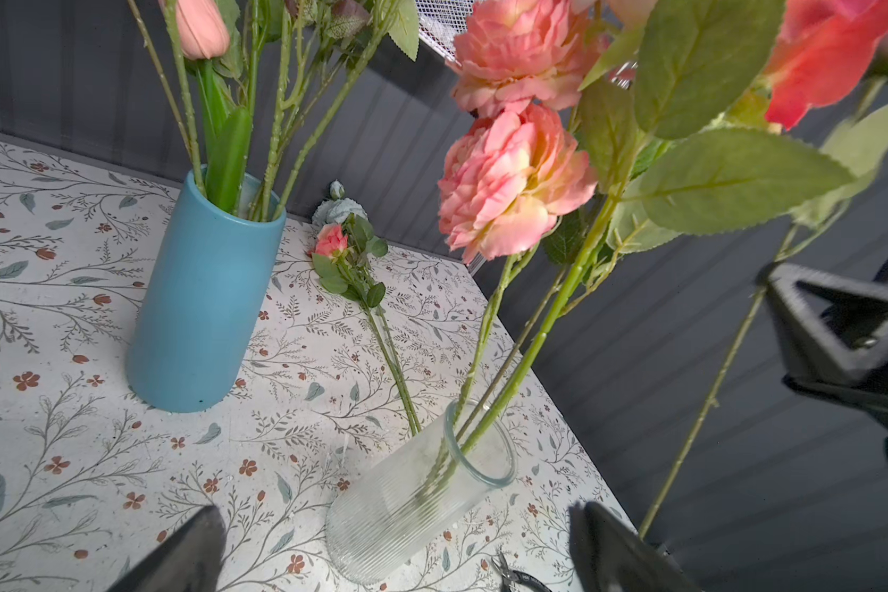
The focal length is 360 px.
Distance from the jaw tips to the blue vase at (216,256) along the approach axis? Round it. Approx. 19 centimetres.
In the gripper frame, how far must I translate up or down so I'm aligned with the blue vase at (216,256)? Round it. Up 1 centimetre.
how far left or right do the fingers have to go to be in line with the pink rose at (517,178)
Round it. Right 5 centimetres.
If you want to line up with the green stem at (181,63), is it a left or a right move? Left.
I need to line up with the blue vase at (216,256). How far sideways? Round it. Left 13 centimetres.
What is the depth gap between the gripper fingertips and the green stem at (181,63), along the approach direction only? Round it. Approx. 20 centimetres.
